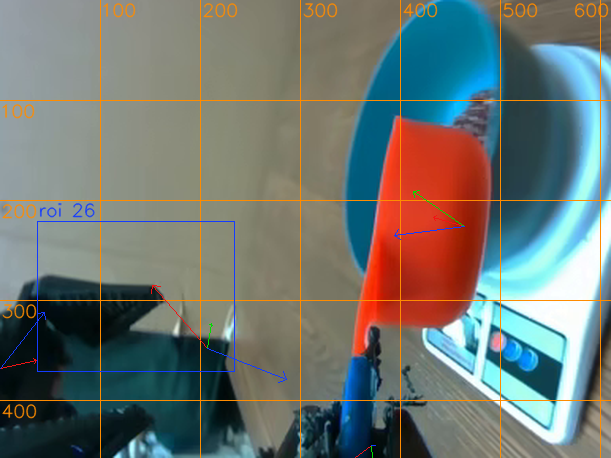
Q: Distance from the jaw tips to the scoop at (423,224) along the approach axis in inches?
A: About 2 inches
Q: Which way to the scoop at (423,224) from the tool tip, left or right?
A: Right
